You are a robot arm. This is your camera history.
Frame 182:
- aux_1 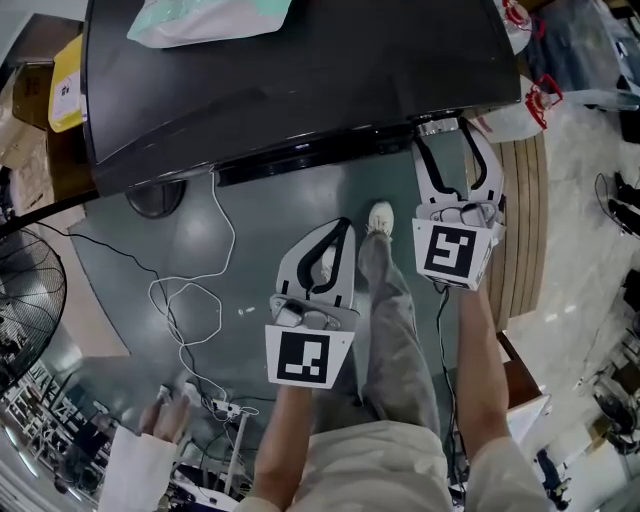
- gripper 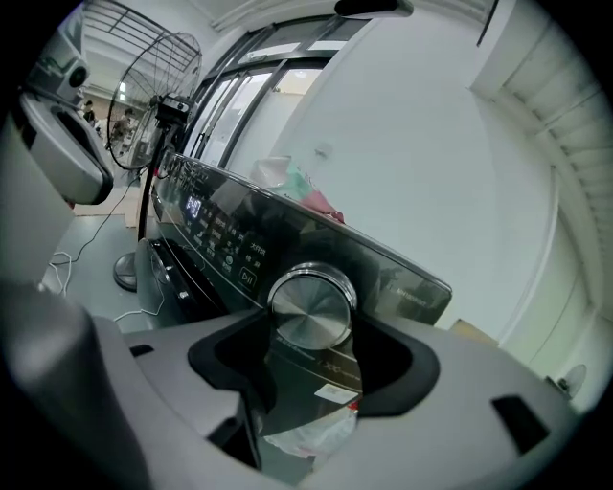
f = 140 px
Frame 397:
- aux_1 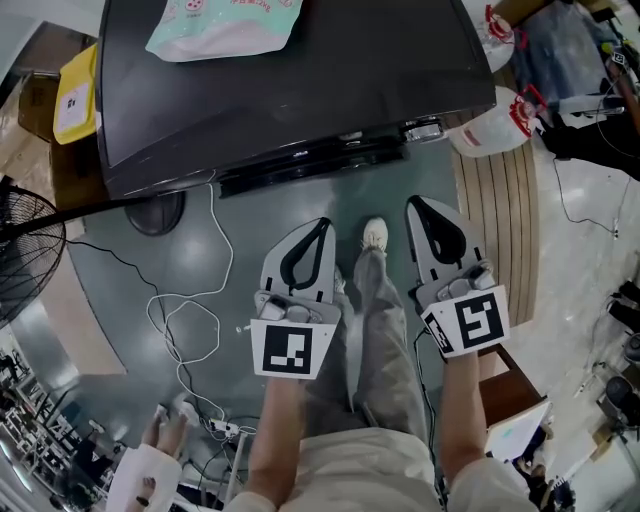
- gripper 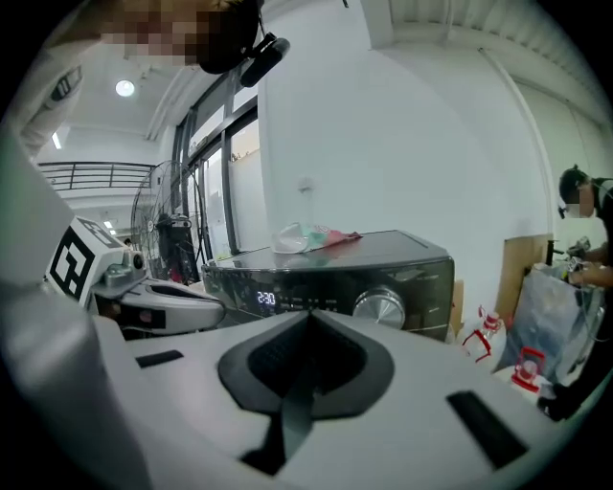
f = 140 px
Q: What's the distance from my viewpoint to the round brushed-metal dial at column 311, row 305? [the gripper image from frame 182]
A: Depth: 90 mm.
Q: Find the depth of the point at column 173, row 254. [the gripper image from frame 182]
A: I'd estimate 147 mm.
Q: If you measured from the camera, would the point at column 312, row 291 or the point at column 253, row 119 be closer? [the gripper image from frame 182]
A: The point at column 312, row 291 is closer to the camera.
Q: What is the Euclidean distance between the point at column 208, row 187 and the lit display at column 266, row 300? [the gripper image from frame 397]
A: Best guess: 2634 mm.
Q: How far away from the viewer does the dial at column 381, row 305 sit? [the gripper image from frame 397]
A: It's about 146 mm away.
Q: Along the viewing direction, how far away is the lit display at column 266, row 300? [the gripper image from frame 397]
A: Roughly 233 mm.
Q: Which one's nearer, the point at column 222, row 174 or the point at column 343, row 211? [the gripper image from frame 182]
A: I'd say the point at column 222, row 174.
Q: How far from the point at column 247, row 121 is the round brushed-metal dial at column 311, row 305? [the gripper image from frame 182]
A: Roughly 2161 mm in a straight line.
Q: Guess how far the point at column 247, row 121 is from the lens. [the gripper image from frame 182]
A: Somewhere near 1405 mm.
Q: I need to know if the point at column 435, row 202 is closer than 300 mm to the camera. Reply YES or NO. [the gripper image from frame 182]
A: NO
